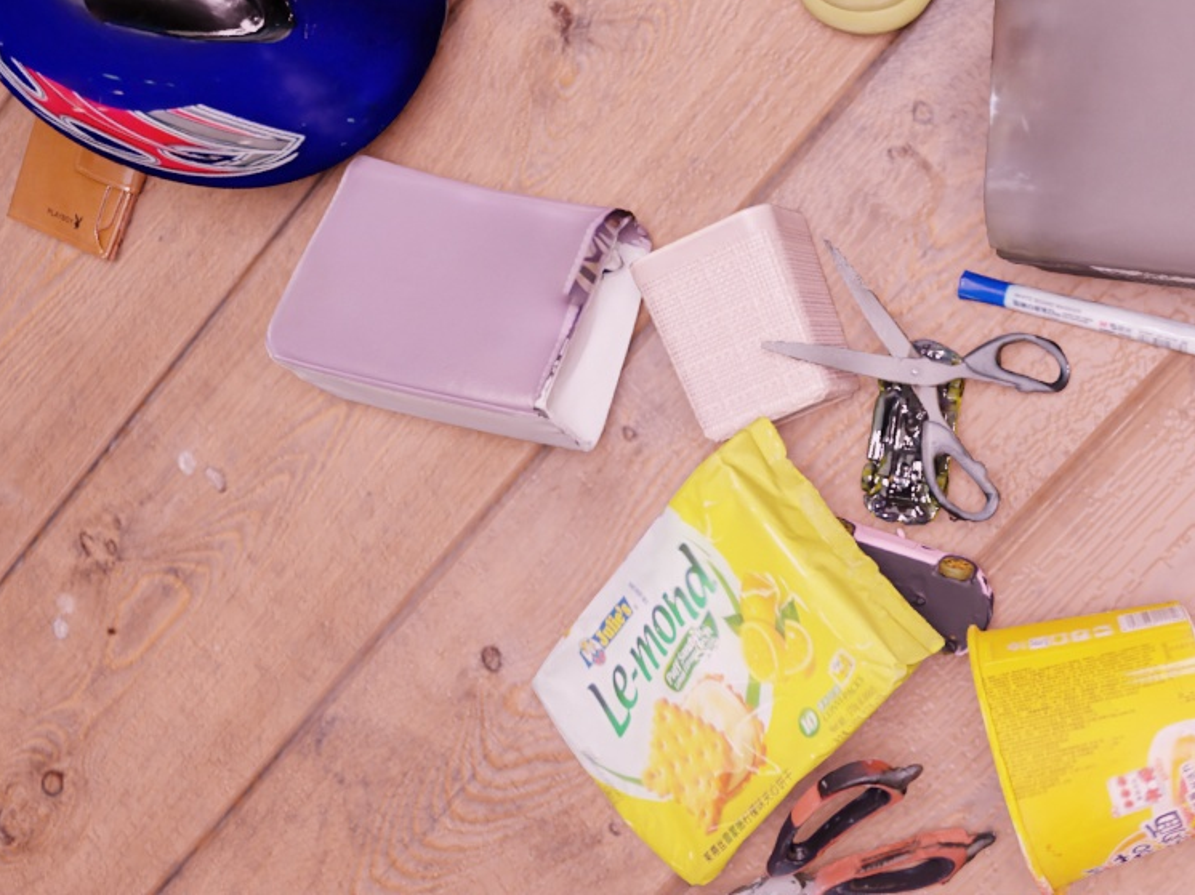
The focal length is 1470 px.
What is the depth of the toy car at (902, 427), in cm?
82.6
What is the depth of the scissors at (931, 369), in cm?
79.1
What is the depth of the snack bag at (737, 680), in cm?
81.7
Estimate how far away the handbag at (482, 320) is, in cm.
88.9
